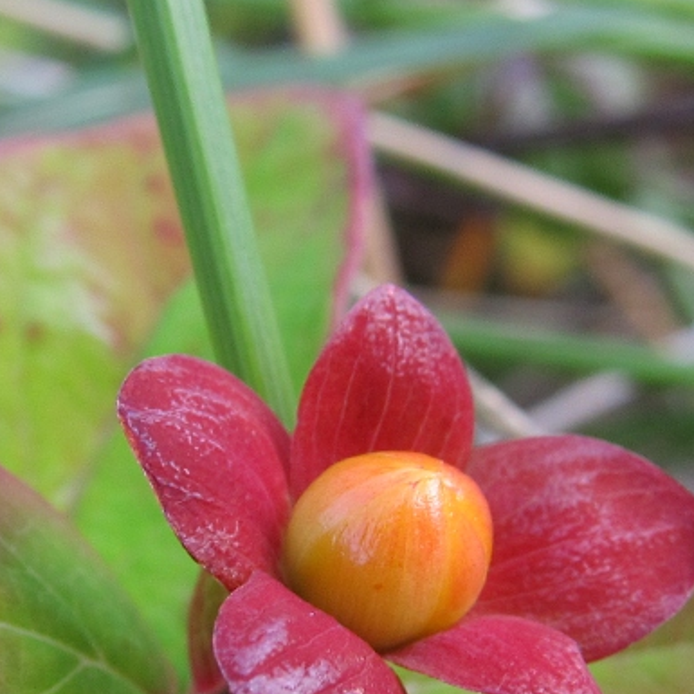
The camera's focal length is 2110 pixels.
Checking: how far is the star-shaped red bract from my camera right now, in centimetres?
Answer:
9
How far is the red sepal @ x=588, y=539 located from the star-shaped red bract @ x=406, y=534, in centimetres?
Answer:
1
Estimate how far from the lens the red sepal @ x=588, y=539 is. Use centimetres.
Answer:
9
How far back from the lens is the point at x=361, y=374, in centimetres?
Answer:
9
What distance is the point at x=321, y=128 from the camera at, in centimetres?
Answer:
11
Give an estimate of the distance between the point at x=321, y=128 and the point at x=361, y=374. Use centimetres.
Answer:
3
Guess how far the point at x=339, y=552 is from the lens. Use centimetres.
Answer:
9
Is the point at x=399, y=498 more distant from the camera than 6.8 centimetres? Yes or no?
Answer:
yes
